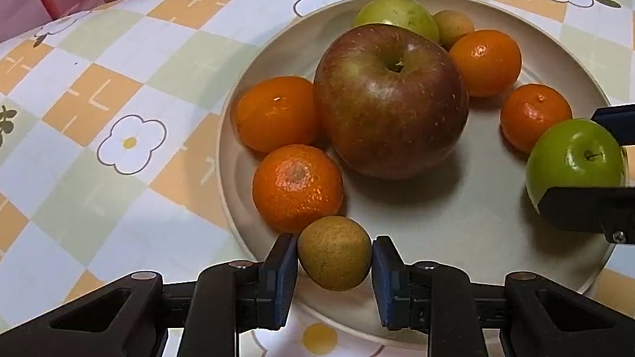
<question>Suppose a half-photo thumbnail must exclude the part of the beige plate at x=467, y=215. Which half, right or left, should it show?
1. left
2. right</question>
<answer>1</answer>
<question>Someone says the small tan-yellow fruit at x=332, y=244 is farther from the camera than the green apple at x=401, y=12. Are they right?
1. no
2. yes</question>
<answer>1</answer>
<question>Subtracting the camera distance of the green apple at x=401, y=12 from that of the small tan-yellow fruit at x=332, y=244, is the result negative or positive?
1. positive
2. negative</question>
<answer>2</answer>
